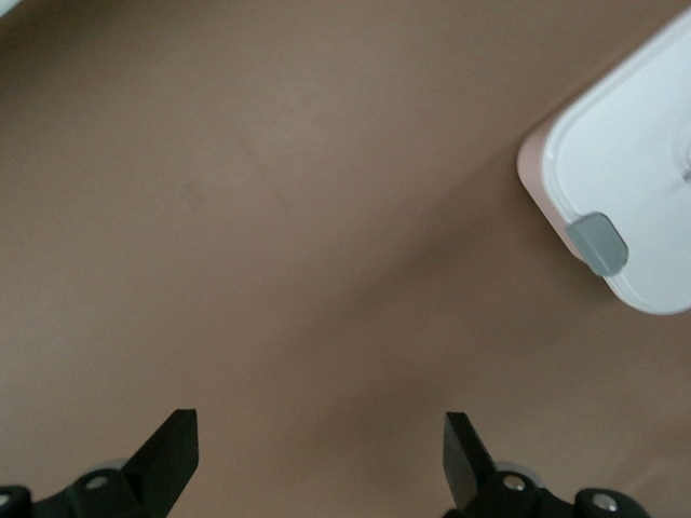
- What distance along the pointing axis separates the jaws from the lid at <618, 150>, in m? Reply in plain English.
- Looks like 0.21 metres.
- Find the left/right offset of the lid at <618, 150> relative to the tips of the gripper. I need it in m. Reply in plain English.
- About 0.25 metres right.
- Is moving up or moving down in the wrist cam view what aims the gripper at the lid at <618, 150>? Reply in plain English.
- Go up.
